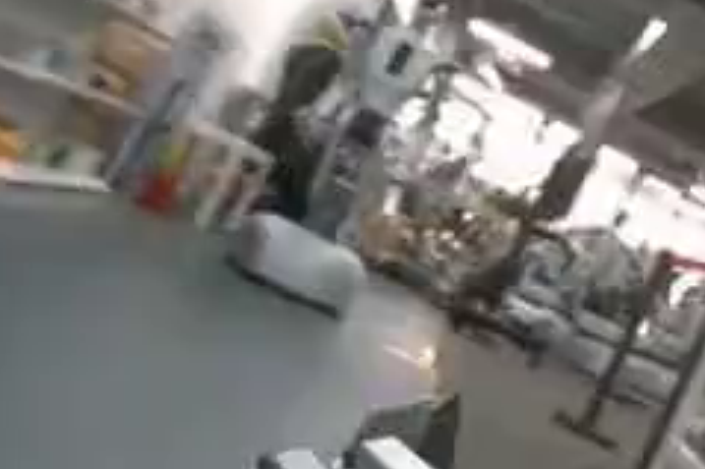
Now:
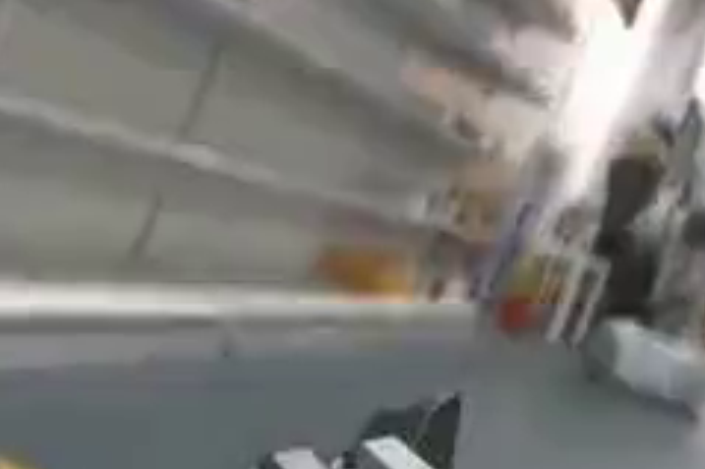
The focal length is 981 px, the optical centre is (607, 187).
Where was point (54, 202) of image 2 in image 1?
out of view
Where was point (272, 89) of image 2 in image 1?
out of view
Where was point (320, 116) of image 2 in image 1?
out of view
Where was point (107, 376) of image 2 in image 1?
out of view
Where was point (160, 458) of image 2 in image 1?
out of view
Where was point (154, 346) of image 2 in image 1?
out of view
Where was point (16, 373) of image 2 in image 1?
out of view
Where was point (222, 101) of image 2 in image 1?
out of view
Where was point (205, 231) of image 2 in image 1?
out of view
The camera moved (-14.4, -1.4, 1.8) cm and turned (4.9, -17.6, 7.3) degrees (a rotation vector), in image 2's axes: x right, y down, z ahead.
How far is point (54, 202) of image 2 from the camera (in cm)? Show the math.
In image 1: out of view, so can't triangulate
Estimated depth: about 200.2 cm
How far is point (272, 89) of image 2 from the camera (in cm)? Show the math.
In image 1: out of view, so can't triangulate
Estimated depth: about 263.9 cm
